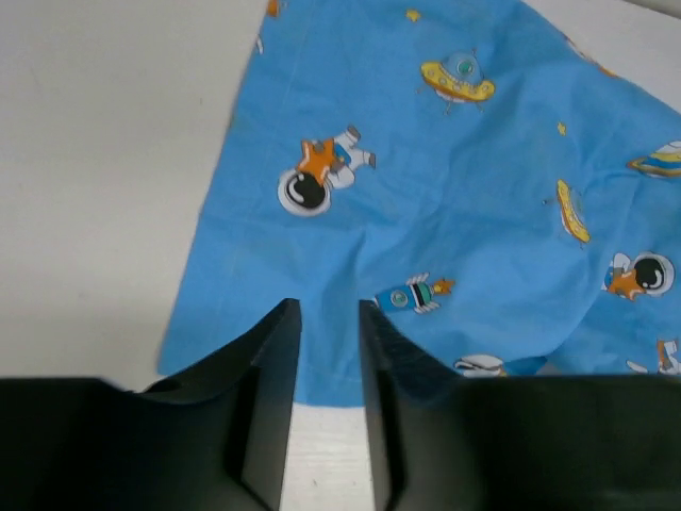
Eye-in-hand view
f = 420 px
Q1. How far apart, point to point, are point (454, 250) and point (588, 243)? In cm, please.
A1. 12.1 cm.

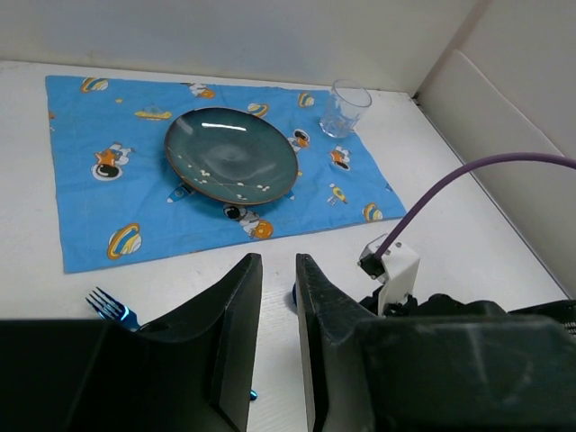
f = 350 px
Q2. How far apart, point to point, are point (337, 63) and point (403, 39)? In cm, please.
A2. 17.3 cm.

